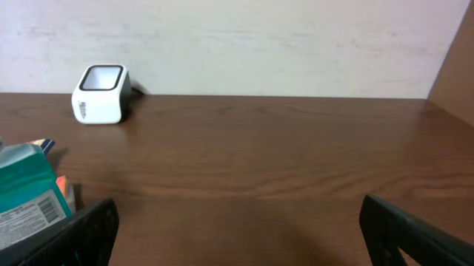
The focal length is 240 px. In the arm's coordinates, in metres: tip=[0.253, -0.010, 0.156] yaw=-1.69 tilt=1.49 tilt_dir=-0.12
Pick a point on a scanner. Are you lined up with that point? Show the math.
Scanner: at (101, 94)
Going straight down, the gripper lands: below the image
Error right in the image ≈ -0.243 m
Error up in the image ≈ 0.341 m
Image right, in the arm's axes = (cos(yaw), sin(yaw)) = (cos(-1.69), sin(-1.69)) = (-0.119, -0.993)
Image up, in the arm's axes = (-sin(yaw), cos(yaw)) = (0.993, -0.119)
Move = error right * image right + error up * image up = -0.243 * (-0.119, -0.993) + 0.341 * (0.993, -0.119) = (0.368, 0.201) m
Goal = tip + move = (0.253, -0.010) + (0.368, 0.201) = (0.621, 0.191) m
Length of the move = sqrt(0.368^2 + 0.201^2) = 0.419 m
Lined up (within 0.02 m)? 0.419 >= 0.02, so no
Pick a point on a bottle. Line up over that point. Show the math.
Bottle: at (29, 199)
Going straight down, the gripper lands: below the image
Error right in the image ≈ -0.166 m
Error up in the image ≈ 0.074 m
Image right, in the arm's axes = (cos(yaw), sin(yaw)) = (cos(-1.69), sin(-1.69)) = (-0.119, -0.993)
Image up, in the arm's axes = (-sin(yaw), cos(yaw)) = (0.993, -0.119)
Move = error right * image right + error up * image up = -0.166 * (-0.119, -0.993) + 0.074 * (0.993, -0.119) = (0.093, 0.156) m
Goal = tip + move = (0.253, -0.010) + (0.093, 0.156) = (0.346, 0.146) m
Length of the move = sqrt(0.093^2 + 0.156^2) = 0.182 m
Already lined up (within 0.02 m)? 0.182 >= 0.02, so no
